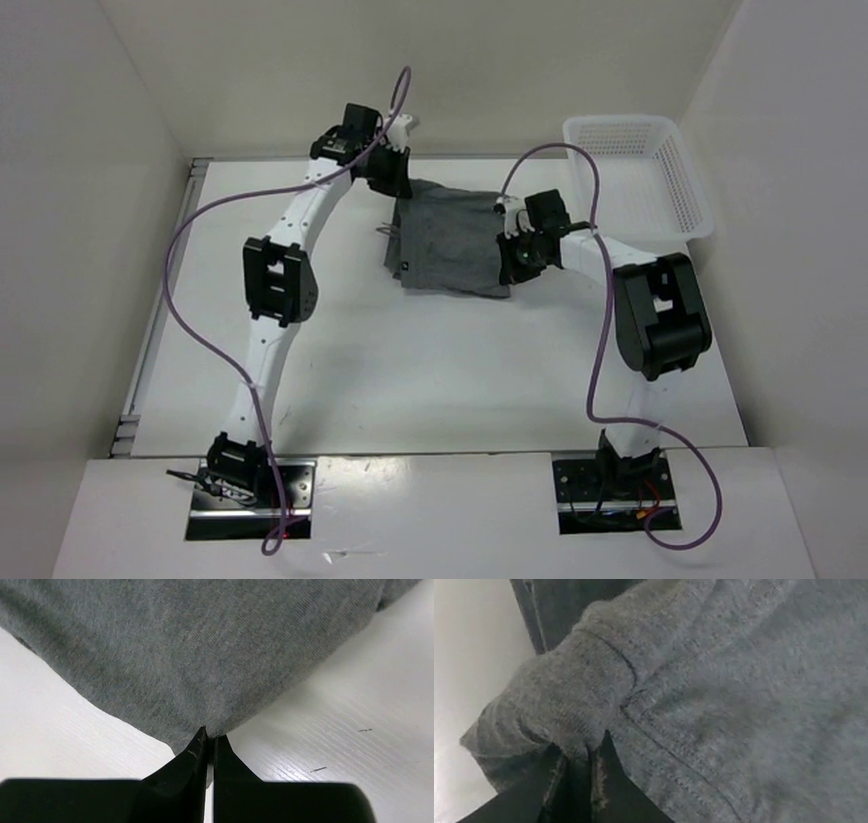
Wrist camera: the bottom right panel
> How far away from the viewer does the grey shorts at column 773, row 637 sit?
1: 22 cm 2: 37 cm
1
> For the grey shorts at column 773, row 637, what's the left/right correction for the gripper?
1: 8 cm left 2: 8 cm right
2
